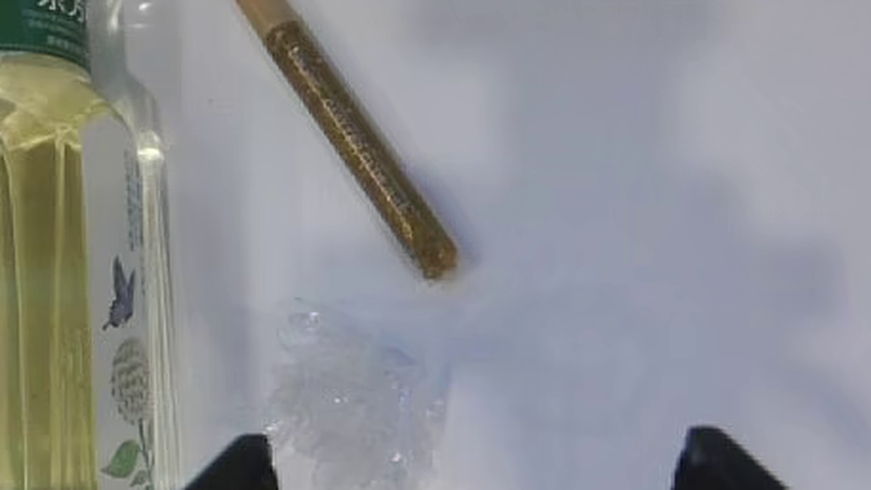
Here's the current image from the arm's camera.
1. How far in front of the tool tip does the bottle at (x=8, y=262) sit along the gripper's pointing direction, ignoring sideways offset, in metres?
Only counting the approach direction, the bottle at (x=8, y=262) is forward of the fingertip plane by 0.133 metres.
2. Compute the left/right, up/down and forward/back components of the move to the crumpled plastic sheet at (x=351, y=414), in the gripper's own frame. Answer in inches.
The TCP reaches the crumpled plastic sheet at (x=351, y=414) after a tool-frame translation of 1.4 inches to the left, 3.7 inches down and 5.9 inches forward.
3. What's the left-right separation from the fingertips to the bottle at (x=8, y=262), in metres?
Lining my fingers up with the bottle at (x=8, y=262) takes a sideways move of 0.121 metres to the left.
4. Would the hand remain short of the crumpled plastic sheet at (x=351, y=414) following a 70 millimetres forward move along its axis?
Yes
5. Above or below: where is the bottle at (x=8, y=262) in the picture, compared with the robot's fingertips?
In the picture, the bottle at (x=8, y=262) is above the robot's fingertips.
